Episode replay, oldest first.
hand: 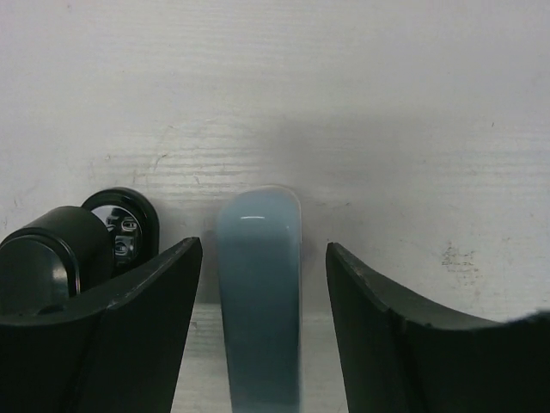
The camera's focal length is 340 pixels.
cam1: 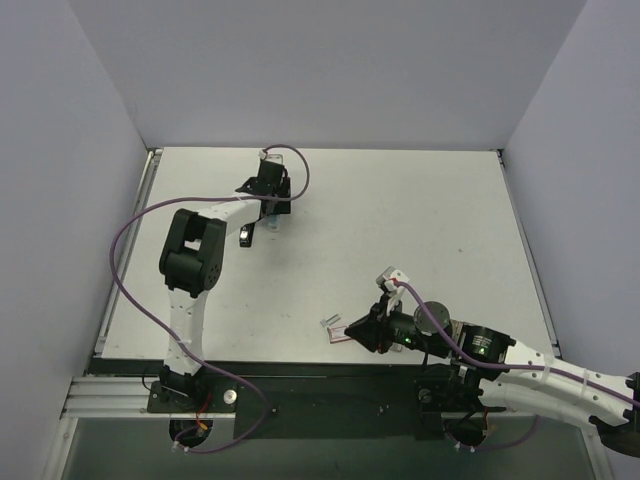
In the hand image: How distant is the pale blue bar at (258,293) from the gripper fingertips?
0.034 m from the fingertips.
